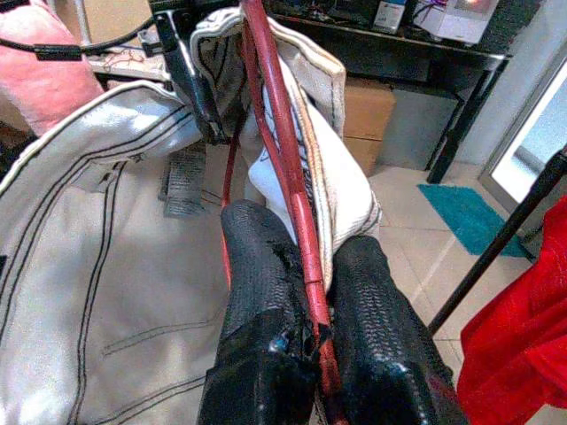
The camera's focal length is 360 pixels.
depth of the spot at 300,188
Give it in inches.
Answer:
3 inches
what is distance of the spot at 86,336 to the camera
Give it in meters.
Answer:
0.20 meters
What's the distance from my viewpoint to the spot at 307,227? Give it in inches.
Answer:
3 inches
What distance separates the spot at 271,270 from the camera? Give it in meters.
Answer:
0.07 meters
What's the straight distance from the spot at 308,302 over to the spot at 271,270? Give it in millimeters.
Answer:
9 millimeters
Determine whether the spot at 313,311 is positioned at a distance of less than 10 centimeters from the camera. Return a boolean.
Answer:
true
